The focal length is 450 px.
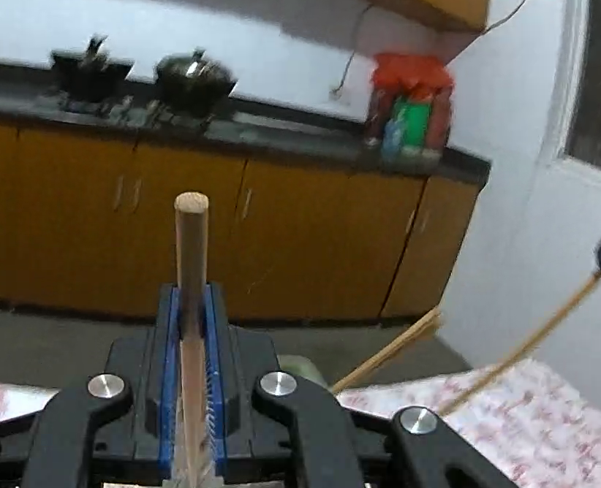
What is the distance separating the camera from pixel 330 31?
2019mm

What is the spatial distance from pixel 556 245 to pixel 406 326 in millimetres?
866

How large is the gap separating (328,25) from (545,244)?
4.626 feet

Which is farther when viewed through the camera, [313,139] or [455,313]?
[455,313]

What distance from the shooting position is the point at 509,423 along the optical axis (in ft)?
2.055

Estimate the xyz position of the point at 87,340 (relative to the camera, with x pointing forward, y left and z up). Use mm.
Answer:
(1449, 732, -363)

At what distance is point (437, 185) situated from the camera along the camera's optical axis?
1.908 m

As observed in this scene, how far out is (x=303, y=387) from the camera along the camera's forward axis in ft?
0.265

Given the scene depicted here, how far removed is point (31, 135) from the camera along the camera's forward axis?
1.170m

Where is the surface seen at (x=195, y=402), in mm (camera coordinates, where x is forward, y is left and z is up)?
(118, 27, -45)

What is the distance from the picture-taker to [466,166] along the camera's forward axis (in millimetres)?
2096

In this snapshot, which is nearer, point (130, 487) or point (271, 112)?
point (130, 487)

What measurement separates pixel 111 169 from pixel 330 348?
1136 millimetres

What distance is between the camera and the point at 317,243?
5.797 feet

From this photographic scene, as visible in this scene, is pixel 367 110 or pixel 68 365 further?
pixel 367 110

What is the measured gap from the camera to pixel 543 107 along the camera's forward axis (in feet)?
5.592

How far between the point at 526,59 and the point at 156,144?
165.1 centimetres
